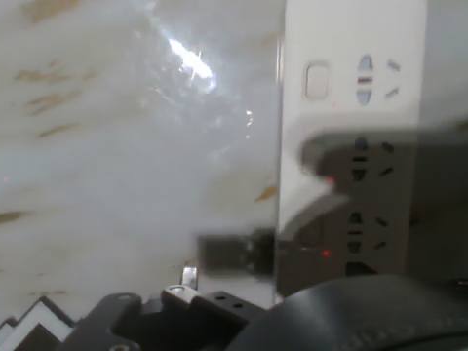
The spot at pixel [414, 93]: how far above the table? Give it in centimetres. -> 2.7 cm
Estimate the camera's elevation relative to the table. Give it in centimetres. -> 28.3 cm
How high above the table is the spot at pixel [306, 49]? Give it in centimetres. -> 2.7 cm
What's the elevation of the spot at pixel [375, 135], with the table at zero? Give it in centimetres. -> 2.7 cm
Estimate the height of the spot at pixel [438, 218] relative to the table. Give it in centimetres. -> 0.0 cm
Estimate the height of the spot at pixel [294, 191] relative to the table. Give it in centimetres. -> 2.5 cm
